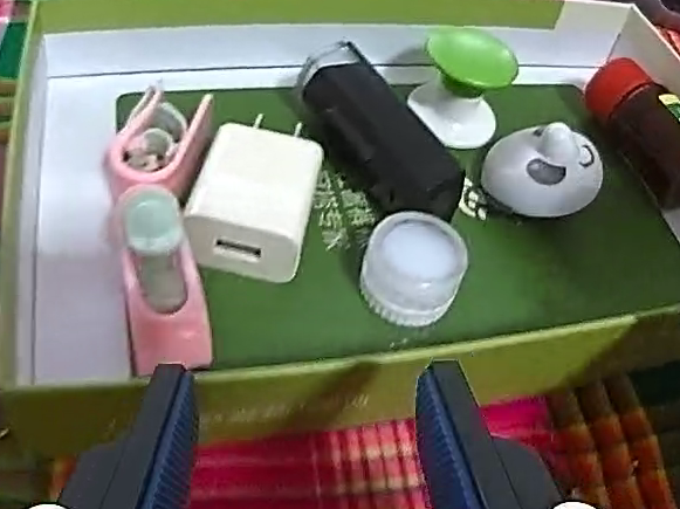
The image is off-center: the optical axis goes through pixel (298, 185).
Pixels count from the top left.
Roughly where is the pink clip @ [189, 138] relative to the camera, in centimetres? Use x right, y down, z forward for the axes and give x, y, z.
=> [-3.2, -1.7, 20.8]
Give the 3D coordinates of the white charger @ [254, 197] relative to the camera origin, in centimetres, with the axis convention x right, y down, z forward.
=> [-1.2, 0.0, 19.3]
